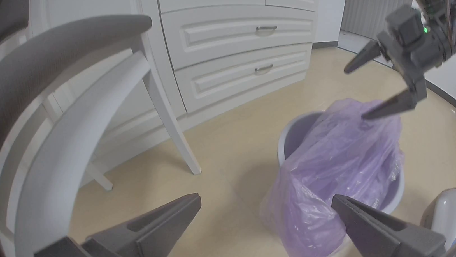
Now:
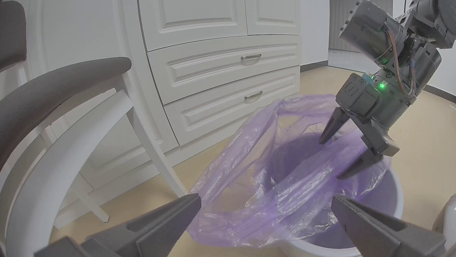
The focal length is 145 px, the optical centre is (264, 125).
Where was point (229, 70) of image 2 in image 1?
[244, 39]
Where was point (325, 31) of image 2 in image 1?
[339, 11]
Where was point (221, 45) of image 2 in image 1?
[238, 13]
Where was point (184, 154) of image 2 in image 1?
[190, 122]
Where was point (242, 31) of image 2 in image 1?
[260, 0]
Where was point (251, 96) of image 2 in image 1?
[262, 68]
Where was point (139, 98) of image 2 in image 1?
[153, 61]
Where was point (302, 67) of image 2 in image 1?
[314, 44]
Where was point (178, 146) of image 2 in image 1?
[185, 114]
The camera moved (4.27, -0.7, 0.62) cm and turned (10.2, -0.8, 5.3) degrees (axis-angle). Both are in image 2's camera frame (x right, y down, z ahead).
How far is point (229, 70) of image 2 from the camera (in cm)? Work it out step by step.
Match in image 1: (244, 39)
Lens distortion: too large to triangulate
Estimated depth ≈ 56.5 cm
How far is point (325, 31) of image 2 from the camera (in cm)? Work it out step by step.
Match in image 1: (339, 11)
Lens distortion: too large to triangulate
Estimated depth ≈ 191.2 cm
